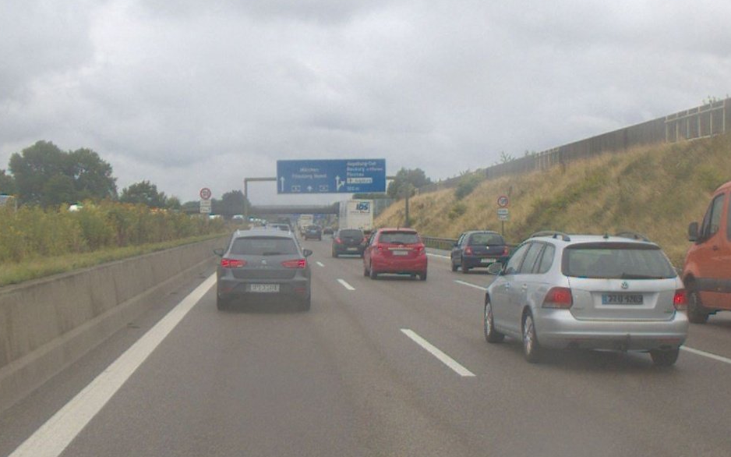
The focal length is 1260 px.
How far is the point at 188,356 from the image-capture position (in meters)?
14.7

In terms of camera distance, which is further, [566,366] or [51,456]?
[566,366]

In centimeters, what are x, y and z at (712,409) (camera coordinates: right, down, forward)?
(298, 149, 1104)

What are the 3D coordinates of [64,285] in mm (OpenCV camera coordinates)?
(-3389, 613, 14001)

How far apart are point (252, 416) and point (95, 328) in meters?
5.86

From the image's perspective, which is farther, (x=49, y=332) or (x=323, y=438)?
(x=49, y=332)

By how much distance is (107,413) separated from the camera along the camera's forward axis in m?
10.1

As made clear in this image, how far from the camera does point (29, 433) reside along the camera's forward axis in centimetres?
919

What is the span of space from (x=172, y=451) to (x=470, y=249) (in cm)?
3418

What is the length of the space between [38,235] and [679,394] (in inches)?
549

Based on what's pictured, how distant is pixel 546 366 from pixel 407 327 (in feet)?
17.9

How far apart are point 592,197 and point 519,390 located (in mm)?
67268

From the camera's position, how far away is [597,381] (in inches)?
510

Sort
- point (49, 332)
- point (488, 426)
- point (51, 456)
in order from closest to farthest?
point (51, 456) → point (488, 426) → point (49, 332)

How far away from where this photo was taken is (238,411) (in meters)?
10.4

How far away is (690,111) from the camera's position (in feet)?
254

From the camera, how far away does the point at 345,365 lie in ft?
45.6

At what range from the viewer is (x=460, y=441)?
29.9 feet

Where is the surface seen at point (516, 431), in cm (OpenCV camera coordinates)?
(114, 147, 963)

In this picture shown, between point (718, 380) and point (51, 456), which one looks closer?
point (51, 456)

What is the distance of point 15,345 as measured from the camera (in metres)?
10.9

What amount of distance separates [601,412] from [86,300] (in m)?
7.24

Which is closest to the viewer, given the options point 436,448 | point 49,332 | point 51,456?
point 51,456
